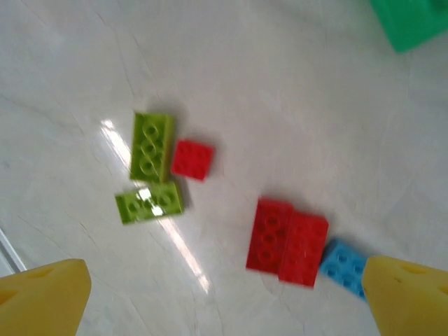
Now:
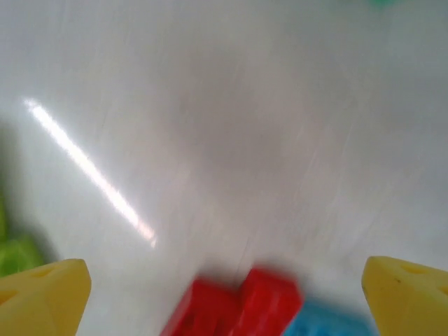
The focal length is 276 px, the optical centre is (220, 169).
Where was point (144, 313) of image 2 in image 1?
[236, 250]
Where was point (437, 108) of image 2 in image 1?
[444, 116]
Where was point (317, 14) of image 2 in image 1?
[364, 60]
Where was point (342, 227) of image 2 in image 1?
[382, 195]
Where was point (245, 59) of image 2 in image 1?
[321, 83]
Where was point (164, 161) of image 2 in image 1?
[267, 140]
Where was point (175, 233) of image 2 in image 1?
[267, 189]
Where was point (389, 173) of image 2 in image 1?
[414, 157]
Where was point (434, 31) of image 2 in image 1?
[436, 71]
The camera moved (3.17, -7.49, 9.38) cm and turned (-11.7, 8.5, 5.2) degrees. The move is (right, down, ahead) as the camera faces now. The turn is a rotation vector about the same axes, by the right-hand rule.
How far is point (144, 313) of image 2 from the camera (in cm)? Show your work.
In image 1: (236, 250)
Lens distortion: small
With the camera's turn undone = (236, 250) rotated by (11.7, -8.5, -5.2) degrees = (200, 192)
Disparity in y = 192 - 313 = -121 px
Pixels from centre = 192 - 169 = 23 px
Depth = (focal length * move down - pixels from centre * move ahead) / disparity = (276 * (-7.49) - 23 * 9.38) / (-121) = (-2067.24 - 215.74) / (-121) = -2282.98 / (-121) = 18.9 cm
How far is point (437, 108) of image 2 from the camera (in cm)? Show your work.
In image 1: (444, 116)
Lens distortion: small
With the camera's turn undone = (444, 116) rotated by (11.7, -8.5, -5.2) degrees = (387, 45)
Disparity in y = 45 - 108 = -63 px
Pixels from centre = 45 - 169 = -124 px
Depth = (focal length * move down - pixels from centre * move ahead) / disparity = (276 * (-7.49) - (-124) * 9.38) / (-63) = (-2067.24 - (-1163.12)) / (-63) = -904.12 / (-63) = 14.4 cm
